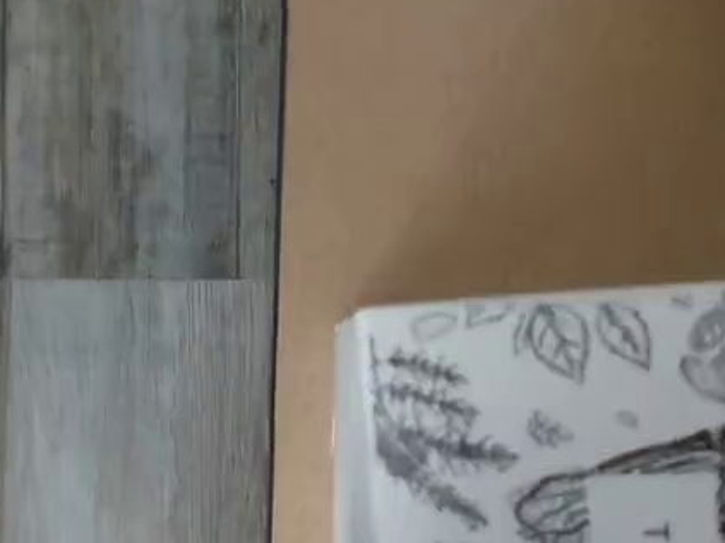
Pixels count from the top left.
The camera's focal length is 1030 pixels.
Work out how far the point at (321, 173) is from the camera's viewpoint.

approx. 12.1 inches

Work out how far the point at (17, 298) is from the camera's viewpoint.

approx. 14.6 inches

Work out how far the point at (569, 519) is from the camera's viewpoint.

approx. 4.7 inches

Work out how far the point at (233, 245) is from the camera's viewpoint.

approx. 14.9 inches

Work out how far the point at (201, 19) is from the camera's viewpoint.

approx. 15.1 inches

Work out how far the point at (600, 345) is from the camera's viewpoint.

approx. 4.8 inches

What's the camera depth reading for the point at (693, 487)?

approx. 4.7 inches

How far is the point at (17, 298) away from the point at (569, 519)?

approx. 11.5 inches

